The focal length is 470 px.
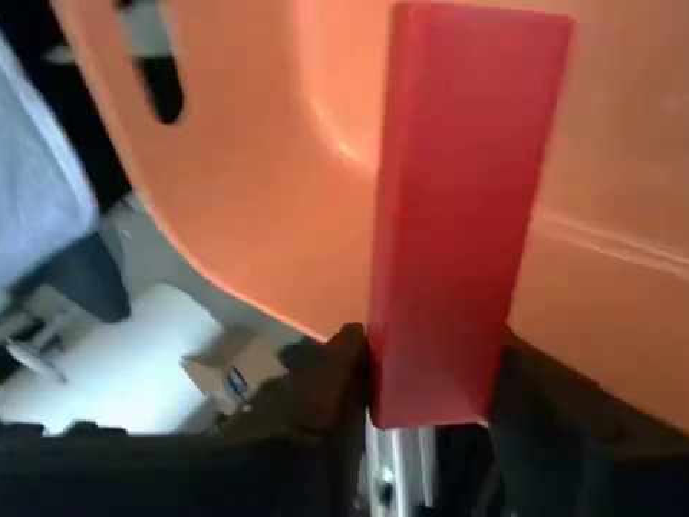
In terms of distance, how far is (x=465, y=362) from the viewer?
3.44 inches

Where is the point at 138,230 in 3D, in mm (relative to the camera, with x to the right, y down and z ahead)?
(-1026, -140, 2432)

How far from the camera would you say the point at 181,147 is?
0.530 ft

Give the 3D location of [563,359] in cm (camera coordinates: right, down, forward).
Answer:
(6.7, 3.1, 13.6)

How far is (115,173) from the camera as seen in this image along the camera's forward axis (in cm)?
61.4

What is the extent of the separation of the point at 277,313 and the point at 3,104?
501 millimetres

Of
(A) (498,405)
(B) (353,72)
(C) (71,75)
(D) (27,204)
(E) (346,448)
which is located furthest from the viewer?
(C) (71,75)

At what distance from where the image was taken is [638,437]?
0.06m

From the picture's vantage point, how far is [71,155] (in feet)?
1.82

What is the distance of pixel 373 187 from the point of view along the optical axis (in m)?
0.19

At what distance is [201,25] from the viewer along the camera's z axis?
14.9cm

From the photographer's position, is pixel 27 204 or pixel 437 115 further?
pixel 27 204

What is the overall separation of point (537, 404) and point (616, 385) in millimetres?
76

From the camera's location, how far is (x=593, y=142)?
0.14 meters

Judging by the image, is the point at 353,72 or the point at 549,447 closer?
the point at 549,447

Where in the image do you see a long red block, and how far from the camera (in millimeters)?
[465, 216], 76 millimeters

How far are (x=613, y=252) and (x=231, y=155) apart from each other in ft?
0.46

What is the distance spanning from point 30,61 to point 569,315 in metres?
0.62
